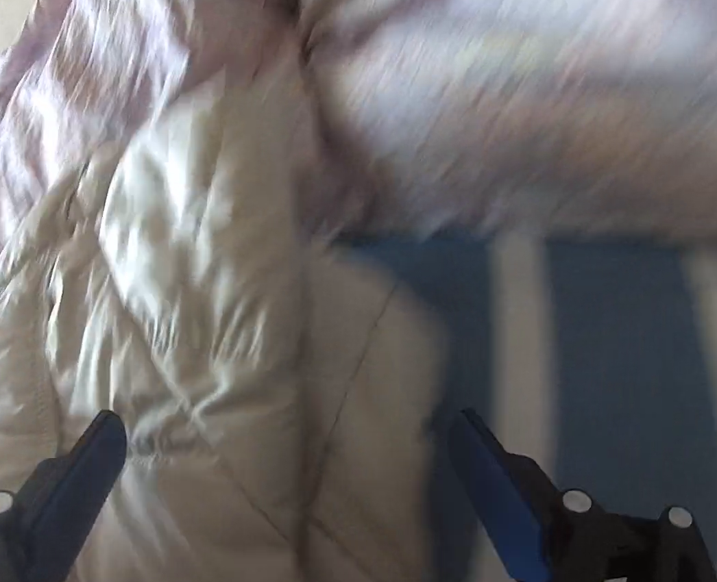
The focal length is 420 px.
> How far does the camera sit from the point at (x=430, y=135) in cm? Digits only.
20.3
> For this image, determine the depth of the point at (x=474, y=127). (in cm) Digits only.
18.9
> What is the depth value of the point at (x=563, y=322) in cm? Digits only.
17.7
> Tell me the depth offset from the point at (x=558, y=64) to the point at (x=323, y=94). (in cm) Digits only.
7.6
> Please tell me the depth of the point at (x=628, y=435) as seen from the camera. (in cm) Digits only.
14.3
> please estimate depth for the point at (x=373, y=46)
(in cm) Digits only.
19.5
